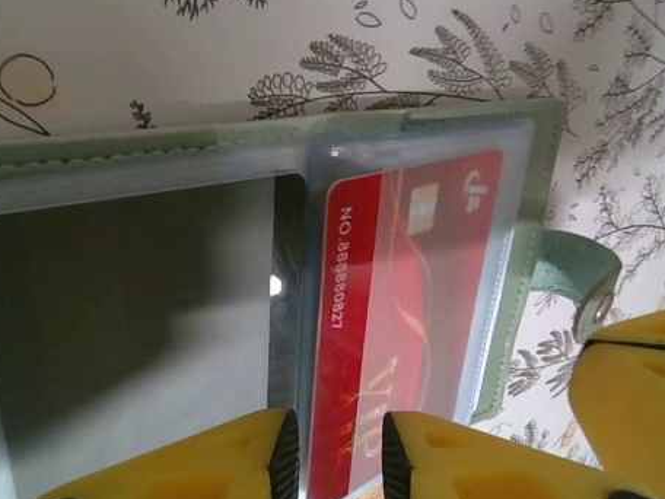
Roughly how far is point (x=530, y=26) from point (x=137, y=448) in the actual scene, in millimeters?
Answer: approximately 129mm
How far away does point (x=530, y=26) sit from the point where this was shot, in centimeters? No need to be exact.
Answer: approximately 14cm
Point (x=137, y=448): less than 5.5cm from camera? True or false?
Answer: false
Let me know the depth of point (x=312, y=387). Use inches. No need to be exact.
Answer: approximately 5in
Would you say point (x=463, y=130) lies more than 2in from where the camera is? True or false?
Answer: true
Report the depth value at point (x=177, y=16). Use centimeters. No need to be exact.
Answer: approximately 9cm
